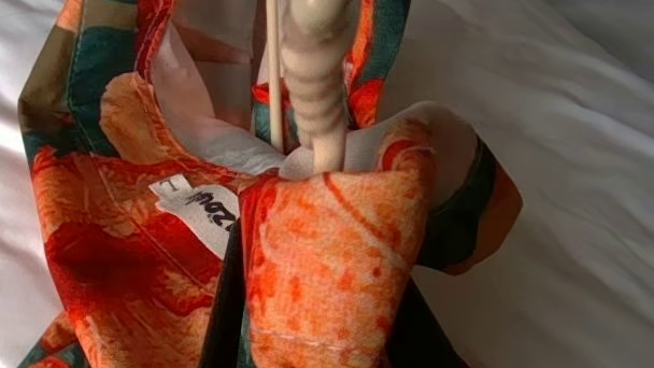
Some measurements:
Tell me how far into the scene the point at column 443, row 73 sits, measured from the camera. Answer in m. 0.519
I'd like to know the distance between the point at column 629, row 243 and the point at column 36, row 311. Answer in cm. 37.4
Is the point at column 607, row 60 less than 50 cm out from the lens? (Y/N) N
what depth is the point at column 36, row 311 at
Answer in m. 0.340
